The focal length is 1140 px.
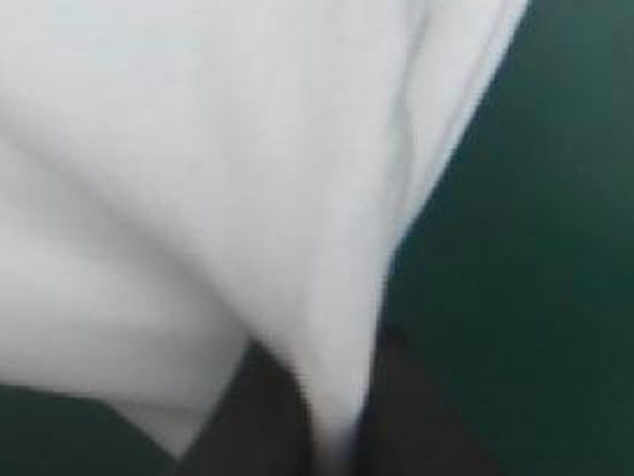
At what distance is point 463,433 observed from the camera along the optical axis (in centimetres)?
9.8

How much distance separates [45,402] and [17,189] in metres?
0.046

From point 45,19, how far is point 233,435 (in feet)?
0.338

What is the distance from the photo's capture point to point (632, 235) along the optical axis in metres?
0.194

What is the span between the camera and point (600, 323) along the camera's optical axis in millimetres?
197

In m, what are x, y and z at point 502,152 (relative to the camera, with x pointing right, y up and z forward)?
(0.032, 0.015, 0.195)

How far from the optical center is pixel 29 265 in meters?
0.176

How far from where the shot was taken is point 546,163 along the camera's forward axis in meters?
0.194

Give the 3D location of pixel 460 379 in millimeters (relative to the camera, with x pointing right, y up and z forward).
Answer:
(25, -24, 201)

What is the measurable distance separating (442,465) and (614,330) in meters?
0.113

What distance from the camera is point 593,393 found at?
199 mm

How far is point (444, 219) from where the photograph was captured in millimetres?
198

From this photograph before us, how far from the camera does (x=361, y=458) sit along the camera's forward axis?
9.8 centimetres

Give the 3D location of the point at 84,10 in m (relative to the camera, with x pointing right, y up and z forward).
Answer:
(-0.037, 0.036, 0.179)

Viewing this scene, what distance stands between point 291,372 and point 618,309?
104 mm

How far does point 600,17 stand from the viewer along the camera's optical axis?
190 mm
